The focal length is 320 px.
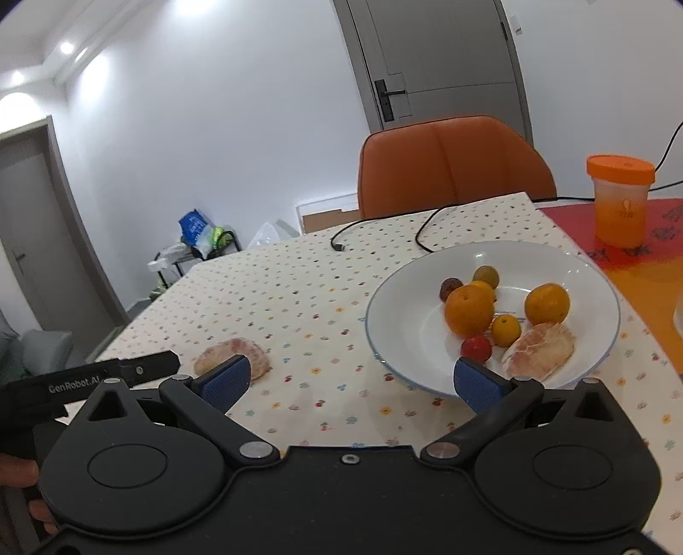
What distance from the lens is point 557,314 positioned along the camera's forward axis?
207 millimetres

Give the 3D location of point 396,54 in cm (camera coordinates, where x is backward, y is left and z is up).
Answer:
(-132.7, -23.4, 117.6)

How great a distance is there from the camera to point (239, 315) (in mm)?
395

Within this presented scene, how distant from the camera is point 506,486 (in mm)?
43

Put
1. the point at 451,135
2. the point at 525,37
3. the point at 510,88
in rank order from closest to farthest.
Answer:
the point at 451,135
the point at 525,37
the point at 510,88

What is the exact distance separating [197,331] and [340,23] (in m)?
1.693

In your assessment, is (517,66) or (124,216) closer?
(517,66)

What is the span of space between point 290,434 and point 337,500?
18.6 centimetres

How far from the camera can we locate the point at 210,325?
39.3 cm

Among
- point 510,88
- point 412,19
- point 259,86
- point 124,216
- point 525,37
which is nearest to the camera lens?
point 525,37

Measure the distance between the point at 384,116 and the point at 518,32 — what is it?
887 mm

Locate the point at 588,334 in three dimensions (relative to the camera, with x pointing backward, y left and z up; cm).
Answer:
(-18.7, -17.6, -3.9)

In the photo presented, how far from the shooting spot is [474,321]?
0.756ft

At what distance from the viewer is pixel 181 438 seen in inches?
2.15

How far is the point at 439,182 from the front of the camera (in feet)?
2.209

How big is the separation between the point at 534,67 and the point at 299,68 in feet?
3.995

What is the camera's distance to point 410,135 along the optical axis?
0.665 metres

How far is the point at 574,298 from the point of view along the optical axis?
22.7 cm

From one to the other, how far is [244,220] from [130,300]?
1.512 meters

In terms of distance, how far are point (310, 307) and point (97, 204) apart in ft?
9.005

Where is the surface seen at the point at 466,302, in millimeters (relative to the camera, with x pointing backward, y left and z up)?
(-235, -89, -16)

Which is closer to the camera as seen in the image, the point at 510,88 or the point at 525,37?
the point at 525,37

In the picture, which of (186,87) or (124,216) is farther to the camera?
(124,216)
